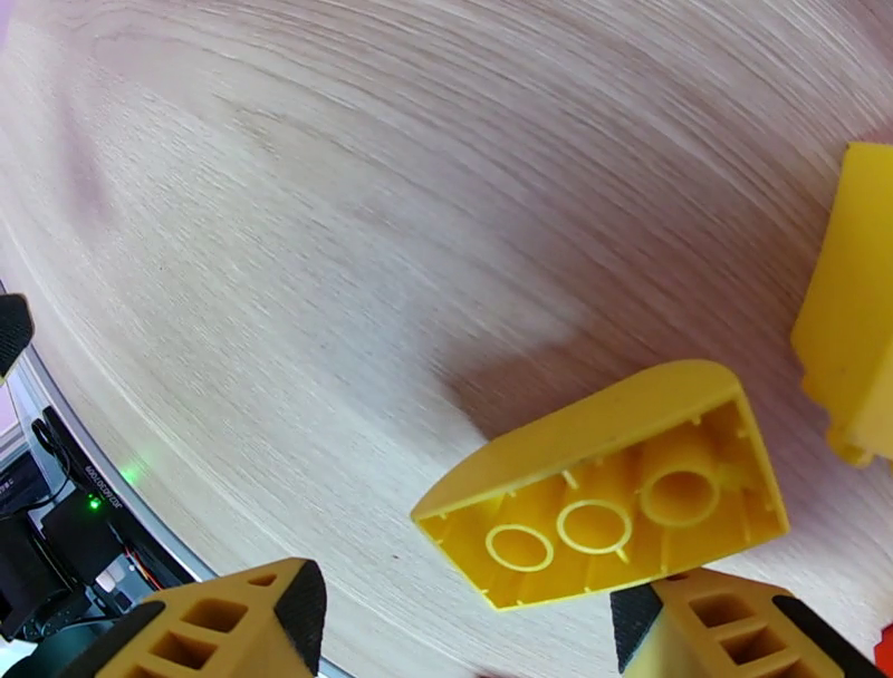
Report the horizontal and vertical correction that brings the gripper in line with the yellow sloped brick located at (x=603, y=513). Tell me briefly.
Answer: 2.1 centimeters to the right and 2.7 centimeters up should do it.
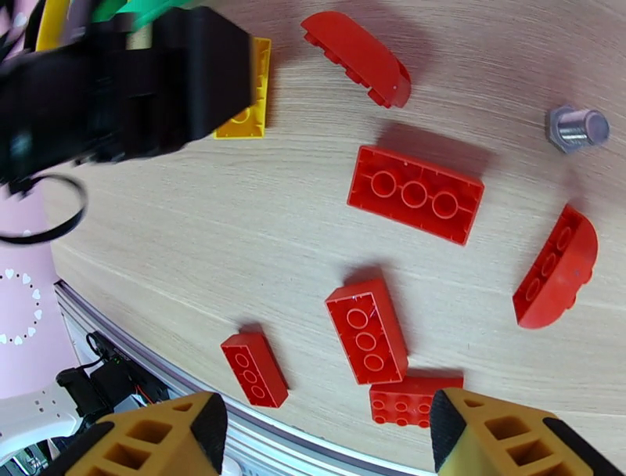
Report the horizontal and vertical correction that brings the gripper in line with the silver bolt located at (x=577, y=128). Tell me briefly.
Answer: 10.6 centimeters to the right and 8.4 centimeters up should do it.
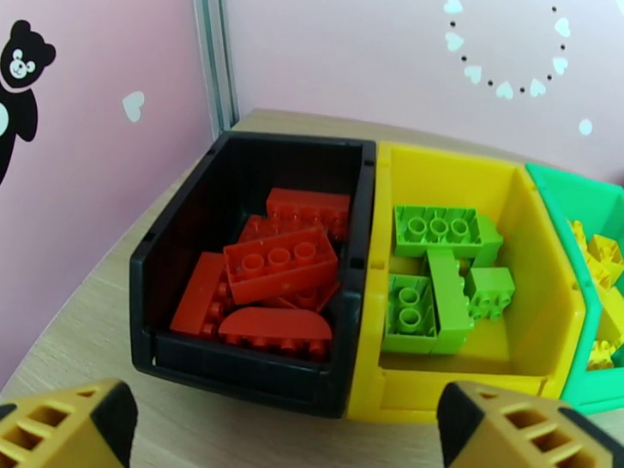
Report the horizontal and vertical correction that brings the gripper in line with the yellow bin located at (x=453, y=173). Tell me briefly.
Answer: 12.3 centimeters to the right and 1.0 centimeters up should do it.
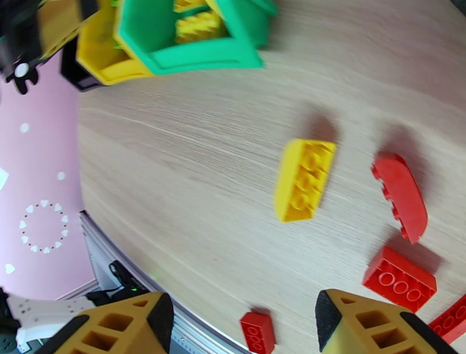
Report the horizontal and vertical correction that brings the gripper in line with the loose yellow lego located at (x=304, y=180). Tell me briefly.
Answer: 4.4 centimeters to the right and 0.7 centimeters up should do it.
